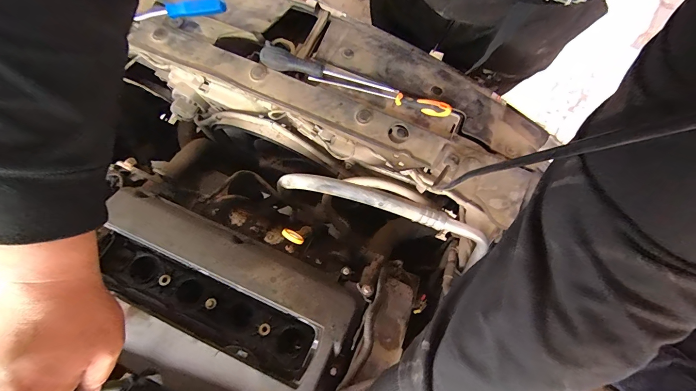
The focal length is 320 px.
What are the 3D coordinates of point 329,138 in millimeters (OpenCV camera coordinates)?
(-35, -106, 603)

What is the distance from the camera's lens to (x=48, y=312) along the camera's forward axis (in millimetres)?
243

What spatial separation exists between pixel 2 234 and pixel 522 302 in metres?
0.371

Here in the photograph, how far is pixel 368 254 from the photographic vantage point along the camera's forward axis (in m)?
0.690

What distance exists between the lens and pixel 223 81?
1.764 feet

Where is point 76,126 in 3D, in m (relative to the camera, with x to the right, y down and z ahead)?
(-0.194, -0.049, 0.233)

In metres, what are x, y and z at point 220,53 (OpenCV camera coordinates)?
(-0.215, -0.238, 0.545)

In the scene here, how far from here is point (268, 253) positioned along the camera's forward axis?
47.5 cm

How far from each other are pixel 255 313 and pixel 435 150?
362mm

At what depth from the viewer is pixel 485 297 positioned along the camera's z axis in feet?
0.871

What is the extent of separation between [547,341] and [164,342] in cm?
41.6

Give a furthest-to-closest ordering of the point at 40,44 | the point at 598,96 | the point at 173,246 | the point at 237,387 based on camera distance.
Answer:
the point at 598,96, the point at 173,246, the point at 237,387, the point at 40,44

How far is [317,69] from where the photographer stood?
0.515m

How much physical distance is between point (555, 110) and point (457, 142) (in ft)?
3.733

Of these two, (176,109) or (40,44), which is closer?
(40,44)

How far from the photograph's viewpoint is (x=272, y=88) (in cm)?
52.4

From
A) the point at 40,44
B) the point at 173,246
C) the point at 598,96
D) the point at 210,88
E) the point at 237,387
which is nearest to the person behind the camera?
the point at 40,44

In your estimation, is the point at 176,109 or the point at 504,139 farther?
the point at 176,109

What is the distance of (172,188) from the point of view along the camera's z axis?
0.581 metres

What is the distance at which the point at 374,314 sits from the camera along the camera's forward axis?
16.48 inches

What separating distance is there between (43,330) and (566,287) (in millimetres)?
375

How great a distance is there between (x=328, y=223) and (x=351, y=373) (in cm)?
45.1
